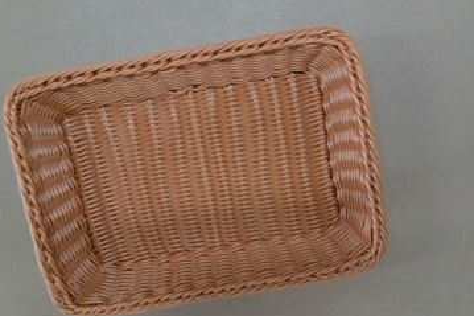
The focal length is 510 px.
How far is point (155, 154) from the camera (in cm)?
54.0
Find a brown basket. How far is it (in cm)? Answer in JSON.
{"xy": [185, 176], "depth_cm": 54.4}
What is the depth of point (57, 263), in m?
0.506
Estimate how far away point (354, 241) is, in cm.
52.5
